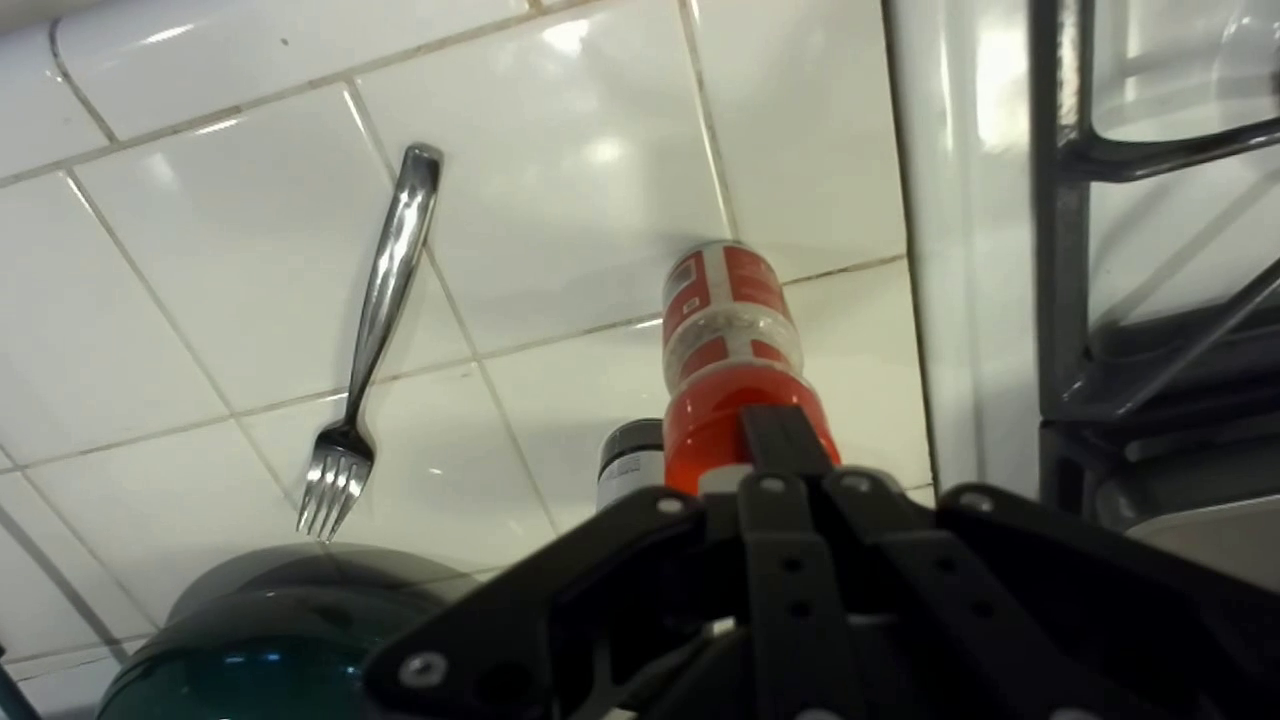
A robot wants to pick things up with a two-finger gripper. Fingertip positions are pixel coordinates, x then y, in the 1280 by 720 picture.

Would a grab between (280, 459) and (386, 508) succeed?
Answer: Yes

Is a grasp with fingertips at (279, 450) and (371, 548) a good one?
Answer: No

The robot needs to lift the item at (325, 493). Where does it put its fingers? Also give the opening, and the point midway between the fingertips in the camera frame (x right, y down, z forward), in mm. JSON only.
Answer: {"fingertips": [[287, 467], [385, 503]], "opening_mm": 45, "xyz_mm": [-137, 53, 326]}

